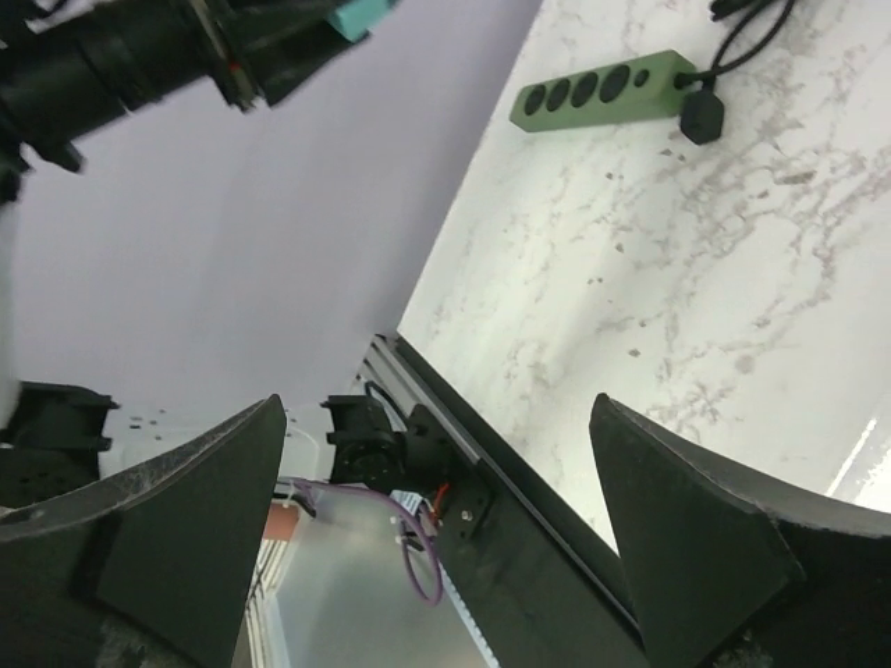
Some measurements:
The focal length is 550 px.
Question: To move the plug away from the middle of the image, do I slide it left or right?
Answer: Right

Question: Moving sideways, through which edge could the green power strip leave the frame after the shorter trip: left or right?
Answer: Right

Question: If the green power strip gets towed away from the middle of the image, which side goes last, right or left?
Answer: Left

